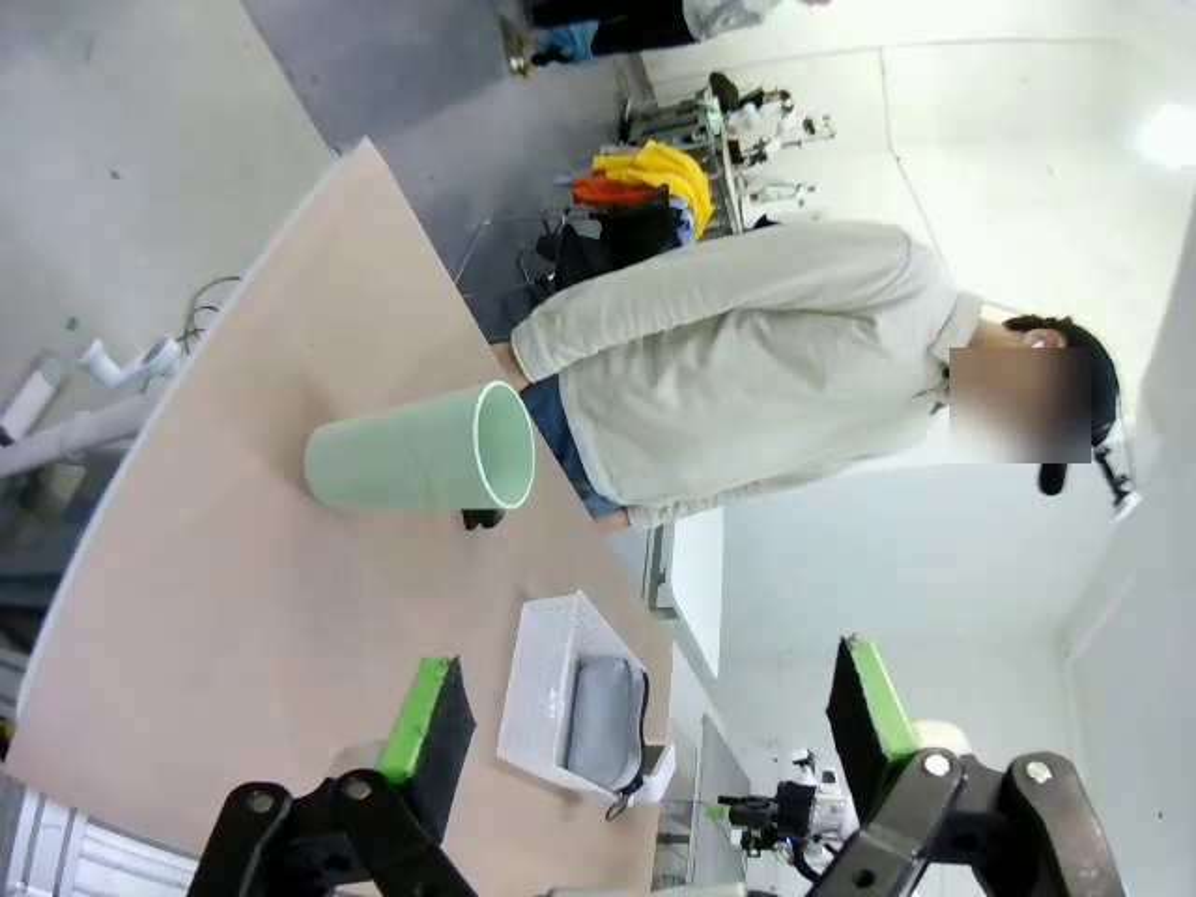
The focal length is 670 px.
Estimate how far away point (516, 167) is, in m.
3.077
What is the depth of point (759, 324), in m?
0.915
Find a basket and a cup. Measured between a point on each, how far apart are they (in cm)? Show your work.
Basket: at (546, 688), depth: about 72.8 cm
Cup: at (421, 449), depth: about 43.0 cm
Offset in the image plane: about 25.8 cm
Depth offset = 72.8 - 43.0 = 29.8 cm
Straight-line distance = sqrt(offset in the image plane^2 + depth offset^2) = sqrt(25.8^2 + 29.8^2) = 39.4 cm
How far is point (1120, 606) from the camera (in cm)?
228.2
